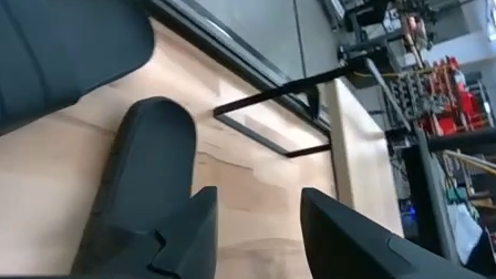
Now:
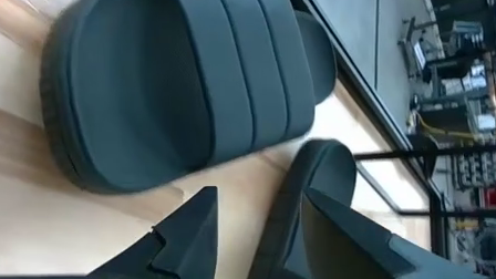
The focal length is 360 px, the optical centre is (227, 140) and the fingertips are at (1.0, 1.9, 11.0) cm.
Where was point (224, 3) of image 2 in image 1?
out of view
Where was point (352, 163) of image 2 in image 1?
[187, 115]
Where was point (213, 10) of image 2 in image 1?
out of view
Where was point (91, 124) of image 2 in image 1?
out of view
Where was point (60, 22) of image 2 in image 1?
out of view
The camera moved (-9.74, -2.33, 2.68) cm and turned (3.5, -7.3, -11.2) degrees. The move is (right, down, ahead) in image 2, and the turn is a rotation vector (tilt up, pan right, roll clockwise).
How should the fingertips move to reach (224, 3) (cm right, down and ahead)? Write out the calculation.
Same point in image 1: out of view, so can't triangulate
Depth ≈ 16.4 cm
Right of the camera = (x − centre x) × depth ÷ focal length = (224 − 227) × 16.4 ÷ 360 = -0.1 cm
Down from the camera = (y − centre y) × depth ÷ focal length = (3 − 140) × 16.4 ÷ 360 = -6.2 cm
Offset = (right, down, depth) − fingertips = (-0.1, -6.2, 16.4) − (1.0, 1.9, 11.0) = (-1.1, -8.1, 5.4) cm
Between the fingers? no
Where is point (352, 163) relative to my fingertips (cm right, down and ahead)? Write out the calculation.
Same point in image 1: (187, 115)
Lens distortion: small
With the camera's turn undone = (187, 115) rotated by (-3.5, 7.3, 11.2) degrees = (236, 134)
Disparity in x = 236 − 352 = -116 px
Pixels from centre = 236 − 227 = 9 px
Depth = (focal length × move right − pixels from centre × move ahead) ÷ disparity = (360 × (-9.74) − 9 × 2.68) ÷ (-116) = (-3506.4 − 24.12) ÷ (-116) = -3530.52 ÷ (-116) = 30.4 cm
Right of the camera = (x − centre x) × depth ÷ focal length = (352 − 227) × 30.4 ÷ 360 = 10.6 cm
Down from the camera = (y − centre y) × depth ÷ focal length = (163 − 140) × 30.4 ÷ 360 = 1.9 cm
Offset = (right, down, depth) − fingertips = (10.6, 1.9, 30.4) − (1.0, 1.9, 11.0) = (9.6, 0.0, 19.4) cm
Between the fingers? no
